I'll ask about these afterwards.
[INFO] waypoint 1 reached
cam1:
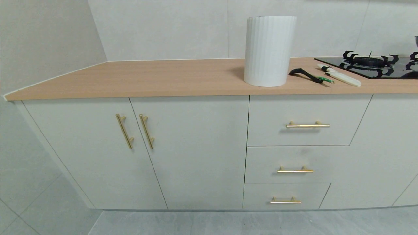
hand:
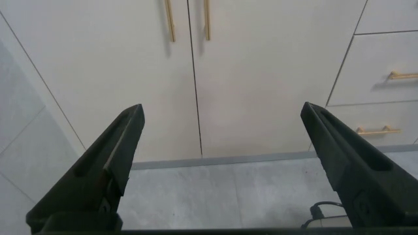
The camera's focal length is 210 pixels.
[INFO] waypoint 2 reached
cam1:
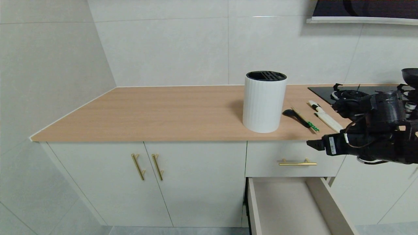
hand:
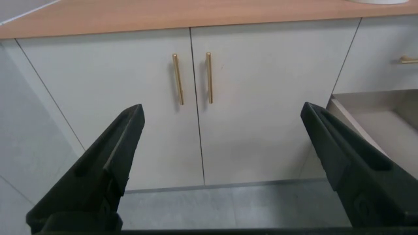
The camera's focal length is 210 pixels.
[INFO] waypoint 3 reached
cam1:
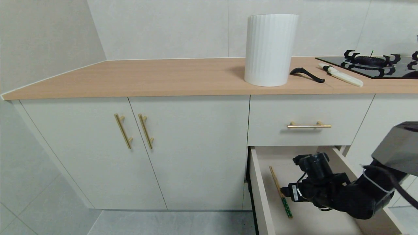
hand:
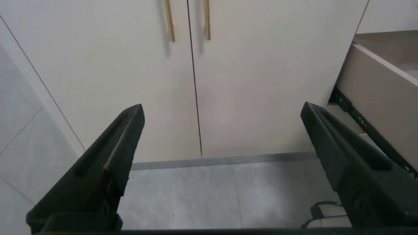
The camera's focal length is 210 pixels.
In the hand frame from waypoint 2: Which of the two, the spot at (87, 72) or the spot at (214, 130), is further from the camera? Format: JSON {"value": "spot at (214, 130)"}
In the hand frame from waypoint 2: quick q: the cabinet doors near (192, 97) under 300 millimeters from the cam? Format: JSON {"value": false}
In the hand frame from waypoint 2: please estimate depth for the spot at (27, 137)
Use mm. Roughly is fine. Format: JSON {"value_mm": 566}
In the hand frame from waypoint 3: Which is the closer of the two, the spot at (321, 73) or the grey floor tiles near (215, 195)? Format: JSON {"value": "spot at (321, 73)"}
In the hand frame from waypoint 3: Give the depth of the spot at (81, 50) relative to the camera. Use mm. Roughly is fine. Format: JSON {"value_mm": 522}
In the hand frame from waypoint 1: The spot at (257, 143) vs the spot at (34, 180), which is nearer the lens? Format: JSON {"value": "spot at (34, 180)"}
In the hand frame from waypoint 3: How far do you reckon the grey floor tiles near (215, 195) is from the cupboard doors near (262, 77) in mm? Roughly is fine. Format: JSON {"value_mm": 473}
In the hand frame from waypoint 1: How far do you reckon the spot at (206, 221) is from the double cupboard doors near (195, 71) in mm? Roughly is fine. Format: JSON {"value_mm": 509}
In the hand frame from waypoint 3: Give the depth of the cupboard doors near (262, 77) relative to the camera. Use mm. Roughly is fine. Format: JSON {"value_mm": 602}
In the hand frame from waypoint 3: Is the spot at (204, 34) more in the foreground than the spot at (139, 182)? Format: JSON {"value": true}
